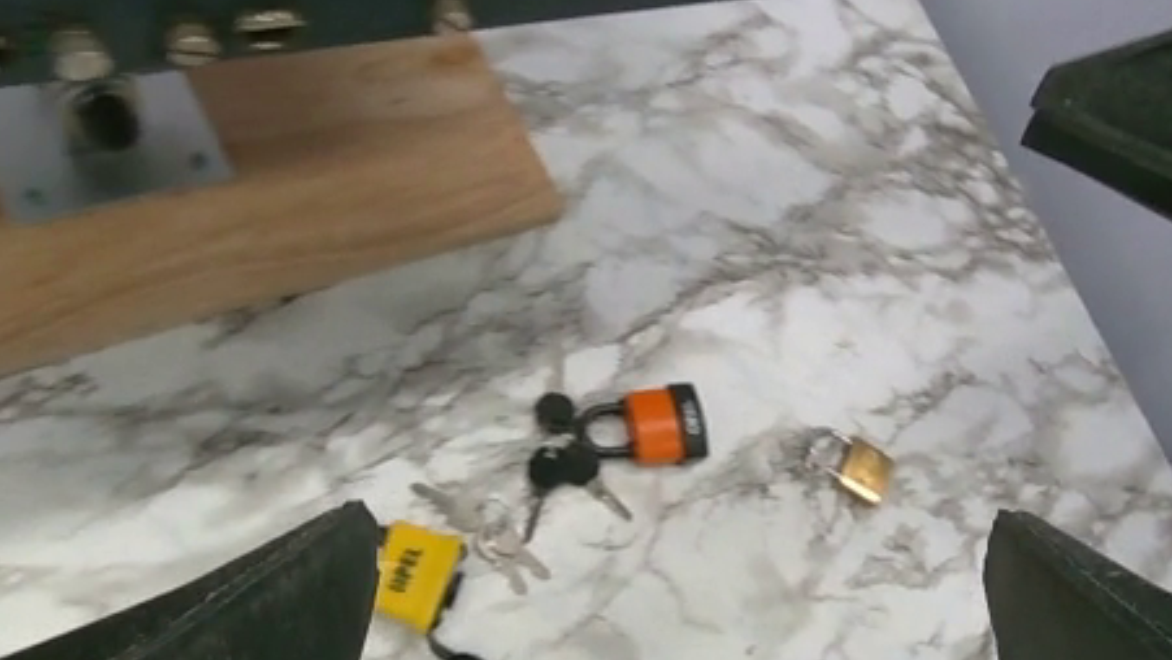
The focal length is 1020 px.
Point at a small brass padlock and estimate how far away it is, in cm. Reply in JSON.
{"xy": [853, 461], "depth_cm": 64.7}
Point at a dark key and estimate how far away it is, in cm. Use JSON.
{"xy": [557, 414], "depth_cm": 56.7}
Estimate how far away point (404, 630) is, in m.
0.494
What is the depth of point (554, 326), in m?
0.593
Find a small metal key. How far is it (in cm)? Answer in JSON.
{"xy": [580, 466], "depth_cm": 56.1}
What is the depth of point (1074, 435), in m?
0.761
